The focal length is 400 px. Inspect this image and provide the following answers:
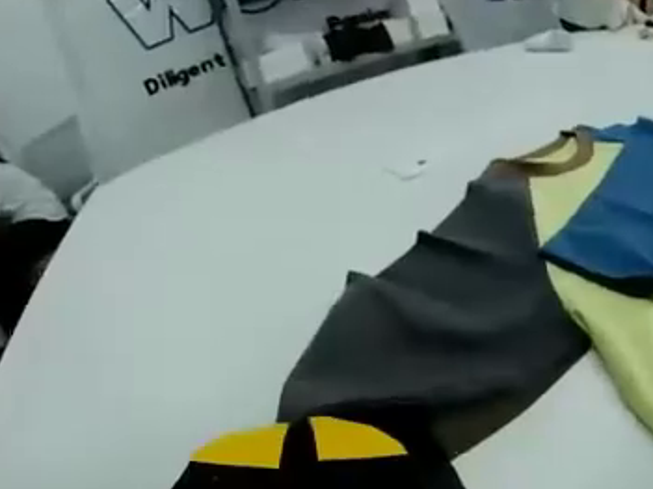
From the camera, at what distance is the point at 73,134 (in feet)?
5.251

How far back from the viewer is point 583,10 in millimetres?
1140

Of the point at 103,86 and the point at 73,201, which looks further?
the point at 103,86

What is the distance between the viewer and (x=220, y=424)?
0.614 ft

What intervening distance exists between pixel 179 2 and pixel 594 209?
99.51 inches

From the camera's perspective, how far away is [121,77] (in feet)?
6.618

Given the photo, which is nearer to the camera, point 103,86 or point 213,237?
point 213,237

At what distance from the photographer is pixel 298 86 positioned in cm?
218.1

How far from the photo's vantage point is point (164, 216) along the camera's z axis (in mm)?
479

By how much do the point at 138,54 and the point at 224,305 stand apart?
236.0cm

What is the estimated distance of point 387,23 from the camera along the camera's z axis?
6.565 feet

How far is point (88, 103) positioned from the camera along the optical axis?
1969 mm

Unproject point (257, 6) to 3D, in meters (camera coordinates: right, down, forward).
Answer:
(-0.407, -1.528, 2.176)

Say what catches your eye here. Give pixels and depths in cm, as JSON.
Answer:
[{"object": "grey sleeve", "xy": [456, 330], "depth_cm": 19.3}]

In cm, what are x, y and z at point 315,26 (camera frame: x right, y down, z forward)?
(-4.6, -145.6, 236.4)

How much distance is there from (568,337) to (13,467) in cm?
34.5

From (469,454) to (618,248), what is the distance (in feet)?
0.551
